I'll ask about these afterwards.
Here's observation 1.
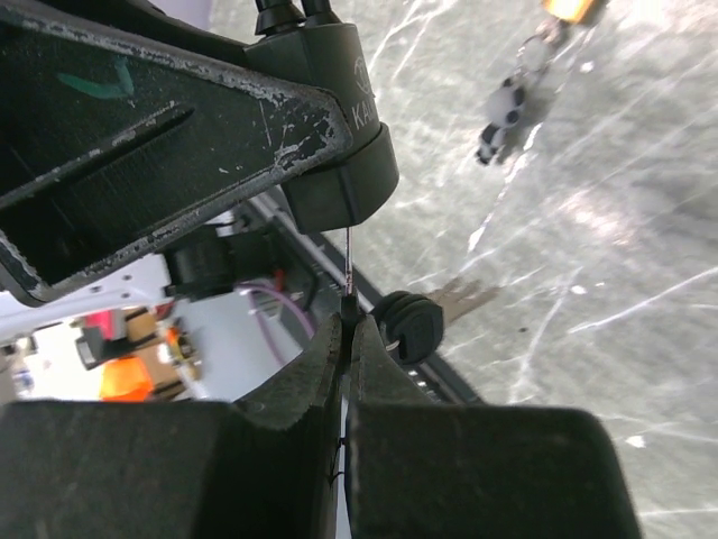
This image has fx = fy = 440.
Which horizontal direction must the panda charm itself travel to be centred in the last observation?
left
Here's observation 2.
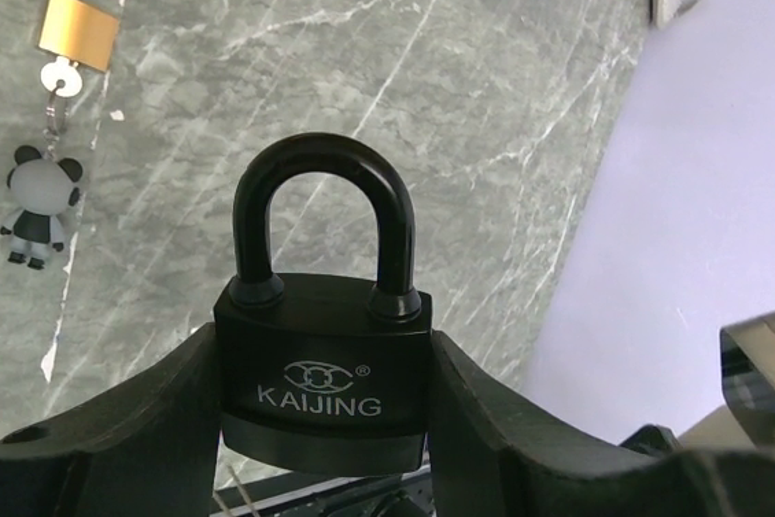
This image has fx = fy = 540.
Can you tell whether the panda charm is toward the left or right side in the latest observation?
left
